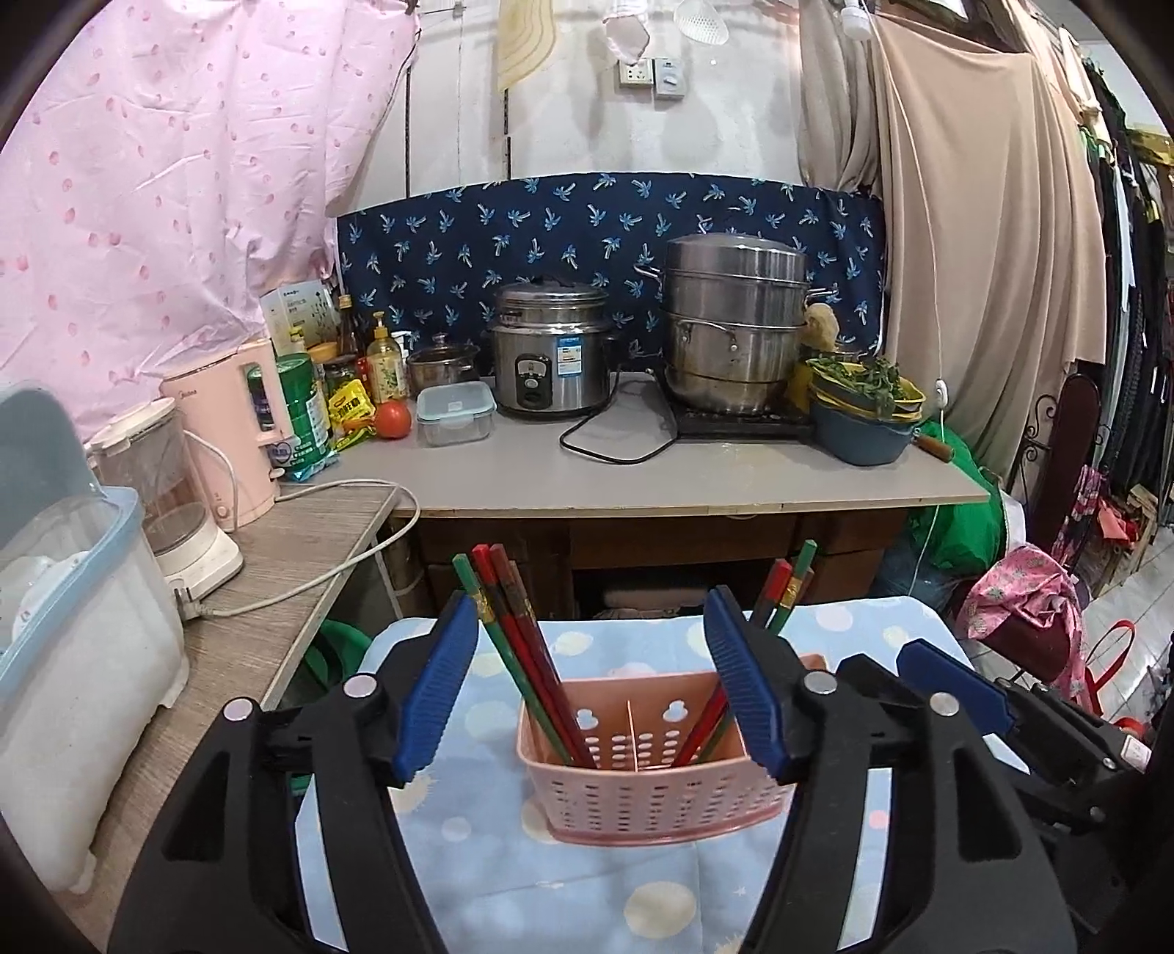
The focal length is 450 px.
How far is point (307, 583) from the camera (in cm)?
43.1
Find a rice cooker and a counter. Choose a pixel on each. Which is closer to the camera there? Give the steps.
Rice cooker: pixel (552, 353), depth ~ 82.9 cm
Counter: pixel (661, 470), depth ~ 71.9 cm
Compare the depths: 71.9 < 82.9
Closer: counter
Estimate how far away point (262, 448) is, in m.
0.56
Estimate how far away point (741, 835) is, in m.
0.25
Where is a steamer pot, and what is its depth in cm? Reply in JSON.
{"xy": [727, 323], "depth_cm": 72.5}
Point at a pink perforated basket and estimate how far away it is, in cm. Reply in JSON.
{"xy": [637, 764], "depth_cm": 27.9}
